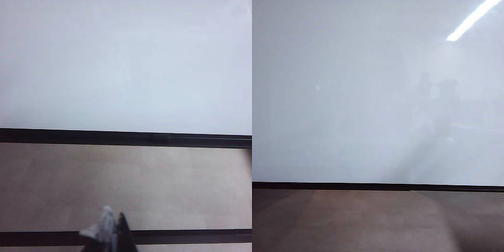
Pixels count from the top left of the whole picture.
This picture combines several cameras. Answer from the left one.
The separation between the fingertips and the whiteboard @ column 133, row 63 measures 32.8 centimetres.
